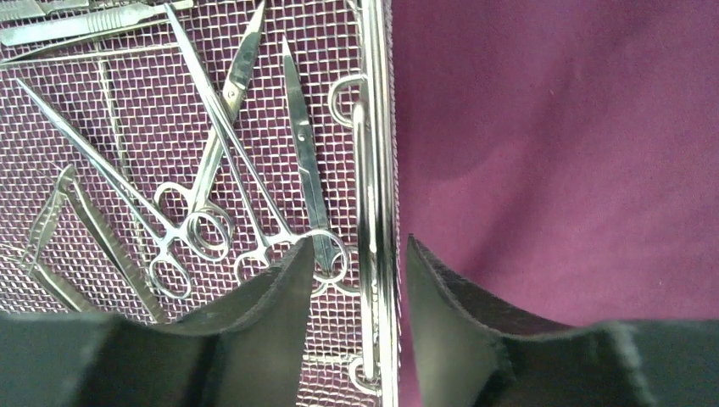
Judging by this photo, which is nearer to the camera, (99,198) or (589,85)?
(589,85)

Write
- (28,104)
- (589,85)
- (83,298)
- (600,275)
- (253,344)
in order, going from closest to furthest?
1. (253,344)
2. (589,85)
3. (600,275)
4. (28,104)
5. (83,298)

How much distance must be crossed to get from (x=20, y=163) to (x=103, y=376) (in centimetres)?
26.0

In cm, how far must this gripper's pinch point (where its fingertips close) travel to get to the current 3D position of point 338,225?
4.1

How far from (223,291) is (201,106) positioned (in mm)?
108

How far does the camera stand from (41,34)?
0.19 metres

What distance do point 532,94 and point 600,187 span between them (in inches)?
2.14

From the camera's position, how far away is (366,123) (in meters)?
0.14

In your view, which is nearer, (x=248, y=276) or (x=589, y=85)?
(x=589, y=85)

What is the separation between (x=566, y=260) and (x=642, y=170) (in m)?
0.05

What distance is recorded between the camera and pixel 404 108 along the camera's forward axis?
17.8cm

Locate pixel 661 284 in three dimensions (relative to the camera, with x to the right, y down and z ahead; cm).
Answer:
(14.5, 3.9, 17.5)

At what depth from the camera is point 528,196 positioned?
177 millimetres

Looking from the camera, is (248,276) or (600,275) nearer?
(600,275)

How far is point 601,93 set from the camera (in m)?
0.16

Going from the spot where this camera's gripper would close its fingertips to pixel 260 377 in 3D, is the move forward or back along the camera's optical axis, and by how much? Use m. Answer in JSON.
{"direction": "back", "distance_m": 0.095}

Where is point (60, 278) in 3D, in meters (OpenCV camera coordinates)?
(-0.198, 0.049, 0.236)

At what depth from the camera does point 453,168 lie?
181 mm

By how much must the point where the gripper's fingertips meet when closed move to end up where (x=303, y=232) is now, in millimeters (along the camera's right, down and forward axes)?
(-30, -1, 46)

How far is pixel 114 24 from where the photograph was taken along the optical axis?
178mm

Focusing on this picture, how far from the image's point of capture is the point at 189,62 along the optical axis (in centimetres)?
17.5

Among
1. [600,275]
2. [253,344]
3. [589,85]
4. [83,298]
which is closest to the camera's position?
[253,344]

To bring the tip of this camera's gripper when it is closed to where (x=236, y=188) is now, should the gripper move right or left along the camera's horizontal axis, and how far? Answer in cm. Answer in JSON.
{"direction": "left", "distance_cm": 6.5}

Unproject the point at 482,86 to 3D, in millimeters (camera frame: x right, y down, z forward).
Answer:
(55, -54, 168)

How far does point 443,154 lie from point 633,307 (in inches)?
4.82

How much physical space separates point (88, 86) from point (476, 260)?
225 millimetres

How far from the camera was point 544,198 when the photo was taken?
176 millimetres
